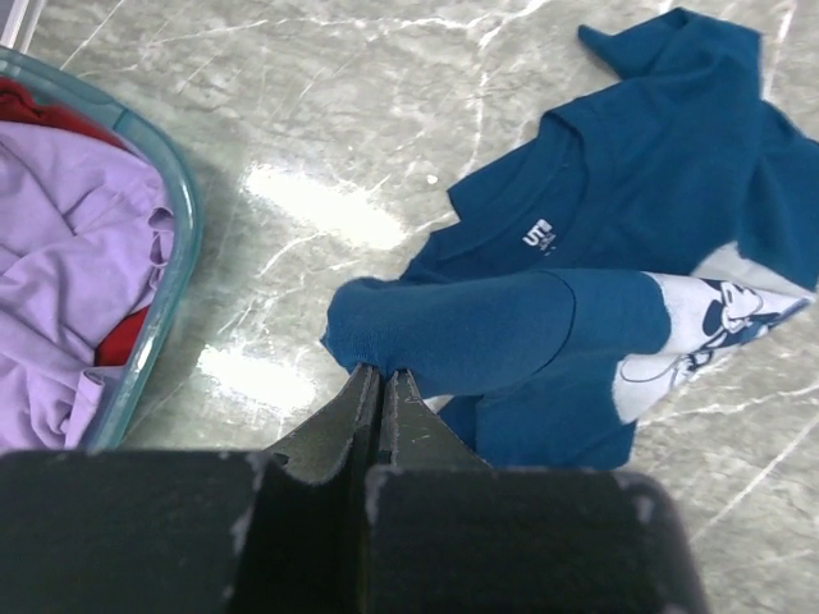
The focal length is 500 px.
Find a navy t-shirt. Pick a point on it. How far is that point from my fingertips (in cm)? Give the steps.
Where the fingertips would meet: pixel (387, 370), depth ≈ 14.9 cm
Navy t-shirt: pixel (614, 218), depth ≈ 39.6 cm
Ahead = object depth - fingertip depth = 39.6 - 14.9 = 24.7 cm
Right of the fingertips ≈ 17.0 cm
Down from the fingertips ≈ -9.1 cm
Total distance = √(ahead² + right² + down²) = √(24.7² + 17.0² + (-9.1)²) = 31.3 cm
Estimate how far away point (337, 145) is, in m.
0.394
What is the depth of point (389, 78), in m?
0.391
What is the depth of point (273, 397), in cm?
40.8
